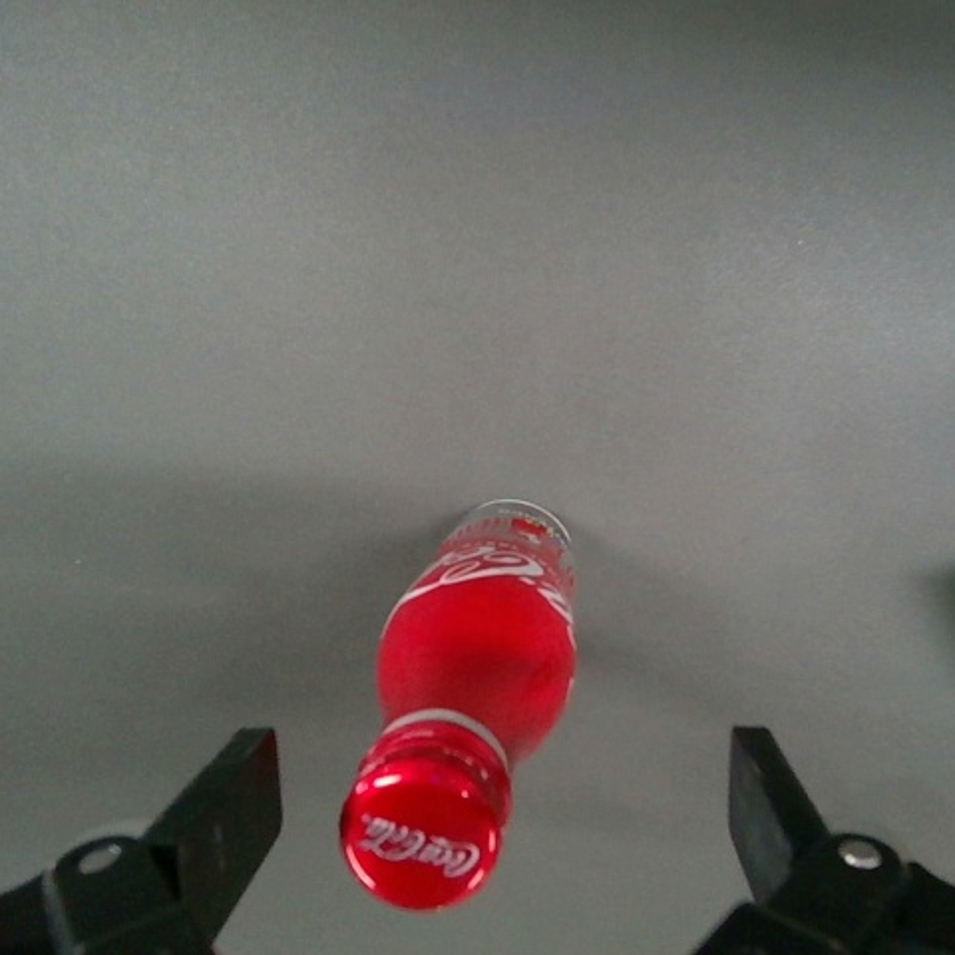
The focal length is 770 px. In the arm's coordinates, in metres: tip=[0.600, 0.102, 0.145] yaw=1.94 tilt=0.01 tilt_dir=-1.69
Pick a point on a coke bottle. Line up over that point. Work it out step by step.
Coke bottle: pixel (482, 647)
Where the gripper would land: (496, 742)
Error right in the image ~ -0.004 m
Error up in the image ~ 0.014 m
Image right, in the arm's axes = (cos(yaw), sin(yaw)) = (cos(1.94), sin(1.94)) = (-0.361, 0.933)
Image up, in the arm's axes = (-sin(yaw), cos(yaw)) = (-0.933, -0.361)
Move = error right * image right + error up * image up = -0.004 * (-0.361, 0.933) + 0.014 * (-0.933, -0.361) = (-0.012, -0.009) m
Target = tip + move = (0.600, 0.102) + (-0.012, -0.009) = (0.588, 0.093) m
Length of the move = sqrt((-0.012)**2 + (-0.009)**2) = 0.015 m
Lined up already (within 0.02 m)? 0.015 < 0.02, so yes
